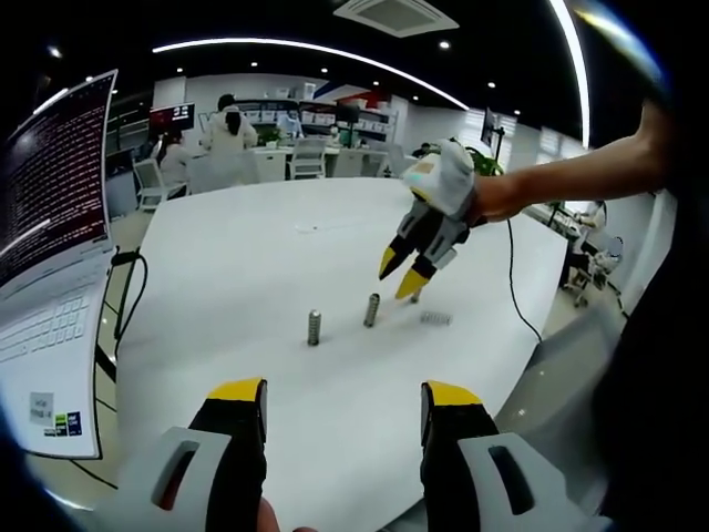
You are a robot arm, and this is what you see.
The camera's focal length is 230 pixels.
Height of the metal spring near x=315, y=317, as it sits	6 cm
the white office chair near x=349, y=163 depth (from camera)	313 cm
